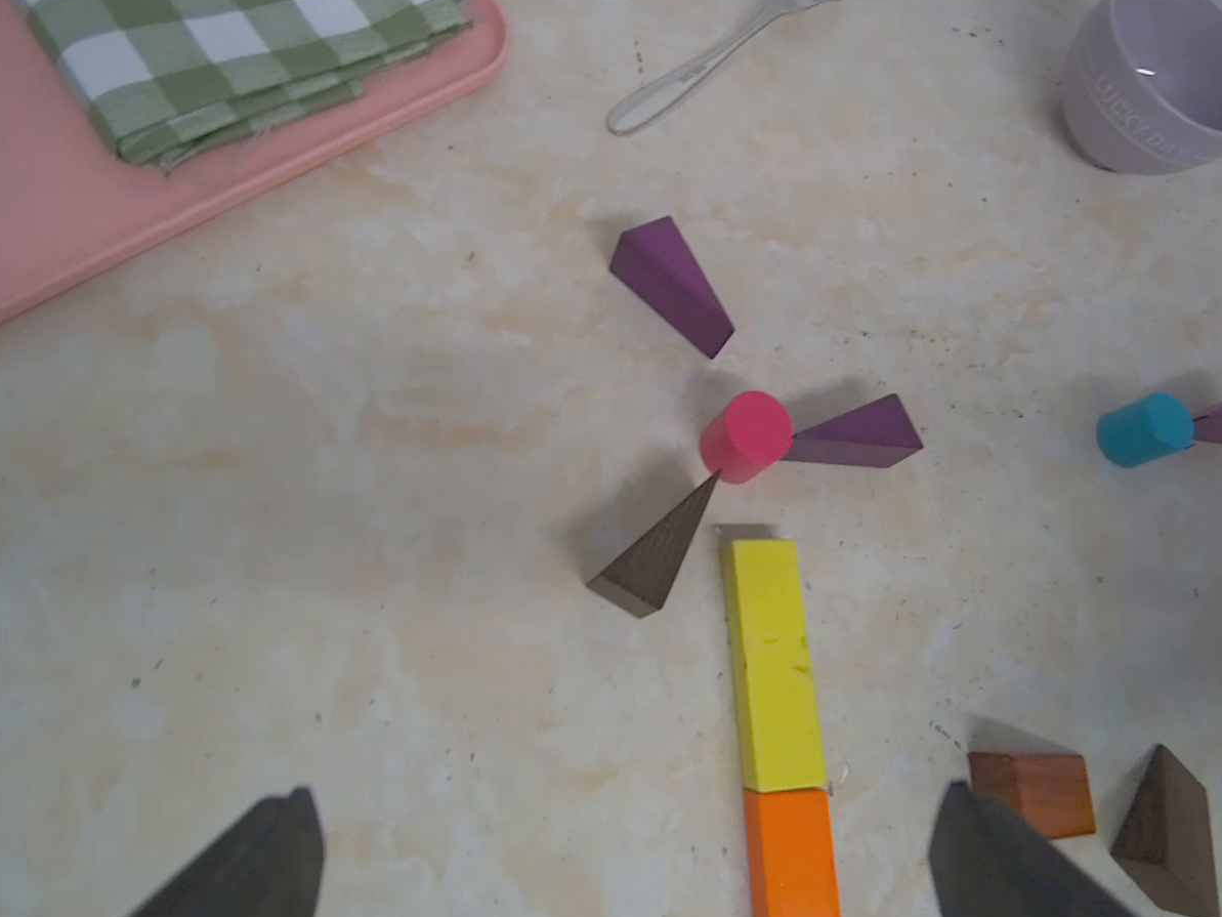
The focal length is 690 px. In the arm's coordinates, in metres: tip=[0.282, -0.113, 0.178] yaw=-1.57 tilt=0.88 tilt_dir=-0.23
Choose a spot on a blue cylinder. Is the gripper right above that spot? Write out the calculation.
Blue cylinder: at (1143, 432)
Spot straight below the gripper: (483, 758)
Offset right in the picture ≈ 0.309 m
Offset up in the picture ≈ 0.136 m
Picture right, in the arm's axes = (cos(yaw), sin(yaw)) = (cos(-1.57), sin(-1.57)) = (0.001, -1.000)
Picture up, in the arm's axes = (-sin(yaw), cos(yaw)) = (1.000, 0.001)
Move = offset right × picture right + offset up × picture up = 0.309 × (0.001, -1.000) + 0.136 × (1.000, 0.001) = (0.136, -0.309) m
New position = tip + move = (0.282, -0.113) + (0.136, -0.309) = (0.418, -0.422) m
Distance to move = √(0.136² + (-0.309)²) = 0.338 m
Lined up (within 0.02 m)? 0.338 ≥ 0.02, so no
